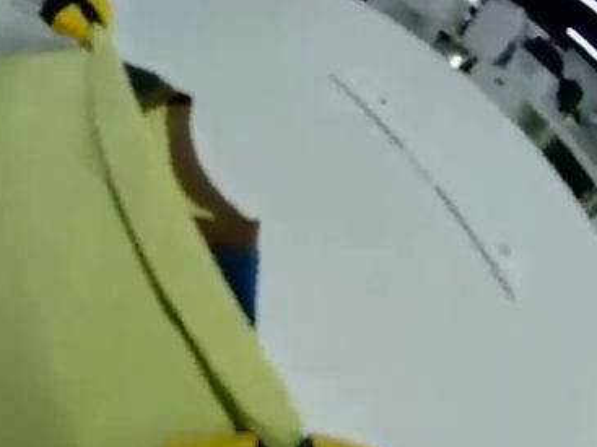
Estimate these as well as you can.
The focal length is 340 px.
For this image, determine the depth of the surface at (156, 176). Give it in millimeters. A rough figure will do.
~164 mm.
Give me the depth of the table at (425, 311). Give it in millimeters. A rough figure will do.
~192 mm.
Depth reading at the surface at (39, 47) in millimeters? A rough figure will do.
~225 mm.
I want the one farther from the camera, the surface at (18, 161) or the surface at (493, 309).
The surface at (493, 309).
For this image, determine the depth of the surface at (522, 348). Give it in millimeters. A rough figure will do.
~212 mm.
Taking depth into account, what's the distance between the surface at (493, 309) and the table at (425, 311) in millimeters? A rough figure will do.
~79 mm.
Let me know the depth of the surface at (238, 364). Give it in millimeters. A rough figure will do.
~115 mm.
